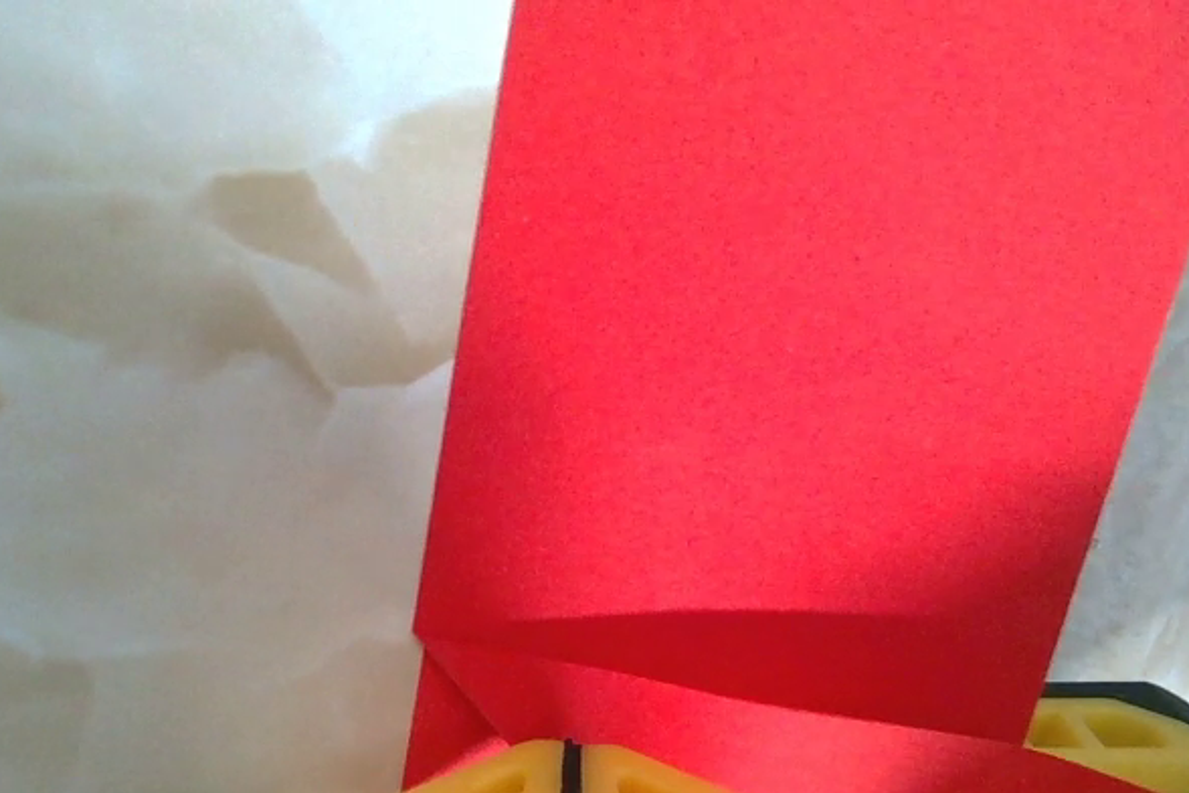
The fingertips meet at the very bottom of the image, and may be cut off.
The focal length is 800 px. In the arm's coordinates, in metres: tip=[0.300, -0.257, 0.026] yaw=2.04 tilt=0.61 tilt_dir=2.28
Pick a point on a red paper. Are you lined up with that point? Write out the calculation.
Red paper: pixel (826, 268)
Where the gripper would land if it went straight down: (521, 732)
Error right in the image ≈ 0.037 m
Error up in the image ≈ 0.058 m
Image right, in the arm's axes = (cos(yaw), sin(yaw)) = (cos(2.04), sin(2.04)) = (-0.452, 0.892)
Image up, in the arm's axes = (-sin(yaw), cos(yaw)) = (-0.892, -0.452)
Move = error right × image right + error up × image up = 0.037 × (-0.452, 0.892) + 0.058 × (-0.892, -0.452) = (-0.068, 0.007) m
Goal = tip + move = (0.300, -0.257) + (-0.068, 0.007) = (0.232, -0.250) m
Distance to move = √((-0.068)² + 0.007²) = 0.068 m
Lined up (within 0.02 m)? 0.068 ≥ 0.02, so no
